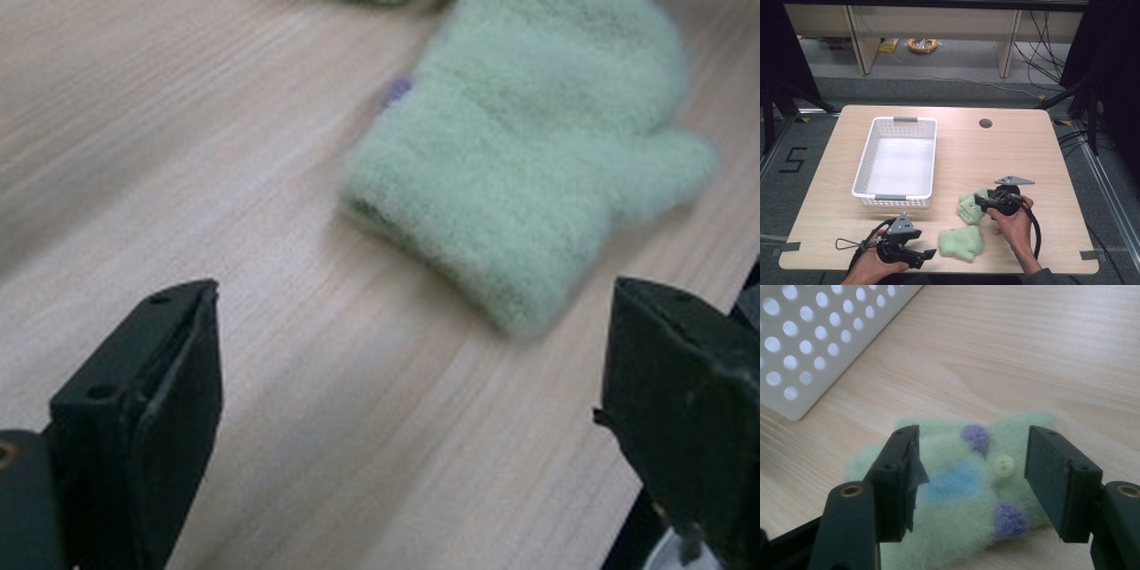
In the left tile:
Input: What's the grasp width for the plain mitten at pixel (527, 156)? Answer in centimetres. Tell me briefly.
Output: To grasp the plain mitten at pixel (527, 156), the gripper must open about 7.0 cm.
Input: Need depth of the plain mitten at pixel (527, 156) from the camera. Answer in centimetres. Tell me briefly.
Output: The depth of the plain mitten at pixel (527, 156) is 15.2 cm.
